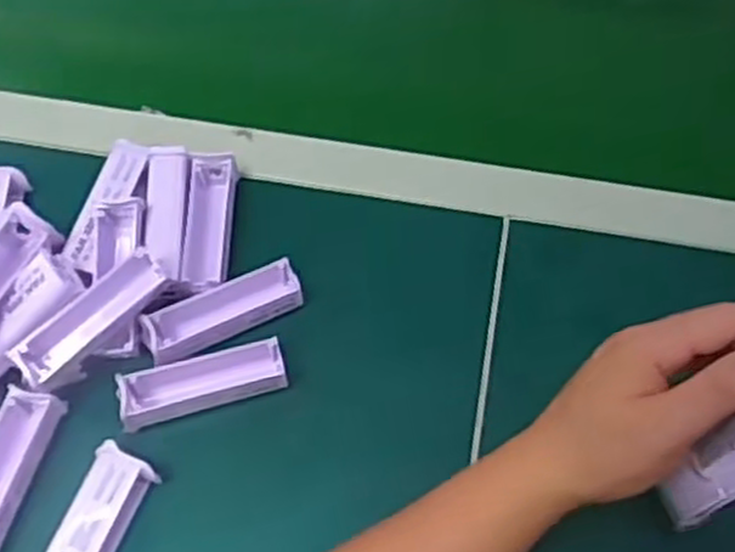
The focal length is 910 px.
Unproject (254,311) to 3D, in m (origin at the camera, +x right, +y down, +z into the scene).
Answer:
(-0.071, 0.023, 0.577)

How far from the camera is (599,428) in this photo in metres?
0.420

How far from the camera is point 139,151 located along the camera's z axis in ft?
2.025

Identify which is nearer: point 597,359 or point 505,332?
point 597,359

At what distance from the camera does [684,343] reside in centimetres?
42.2

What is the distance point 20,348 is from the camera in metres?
0.528

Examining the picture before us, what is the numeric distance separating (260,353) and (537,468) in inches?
7.80

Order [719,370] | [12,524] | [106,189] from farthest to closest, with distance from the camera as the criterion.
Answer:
[106,189] → [12,524] → [719,370]

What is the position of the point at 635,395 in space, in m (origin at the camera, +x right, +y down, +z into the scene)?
(0.125, 0.056, 0.417)

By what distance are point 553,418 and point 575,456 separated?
20 millimetres

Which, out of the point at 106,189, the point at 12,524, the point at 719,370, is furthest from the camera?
the point at 106,189

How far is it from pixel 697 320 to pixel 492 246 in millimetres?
199

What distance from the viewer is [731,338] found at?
41.9 centimetres

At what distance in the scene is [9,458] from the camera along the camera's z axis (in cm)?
52.9

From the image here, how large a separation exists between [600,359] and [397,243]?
0.740 ft

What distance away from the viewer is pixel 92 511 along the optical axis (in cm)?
51.0

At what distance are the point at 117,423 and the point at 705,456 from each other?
1.102 ft

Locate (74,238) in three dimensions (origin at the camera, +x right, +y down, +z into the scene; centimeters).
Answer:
(-19.0, -2.4, 59.5)

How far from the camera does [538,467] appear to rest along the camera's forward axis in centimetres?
42.6

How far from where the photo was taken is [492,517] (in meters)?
0.430

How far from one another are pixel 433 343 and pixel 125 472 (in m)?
0.206

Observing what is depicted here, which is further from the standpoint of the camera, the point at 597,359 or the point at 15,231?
the point at 15,231

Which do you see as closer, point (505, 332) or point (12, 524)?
point (12, 524)
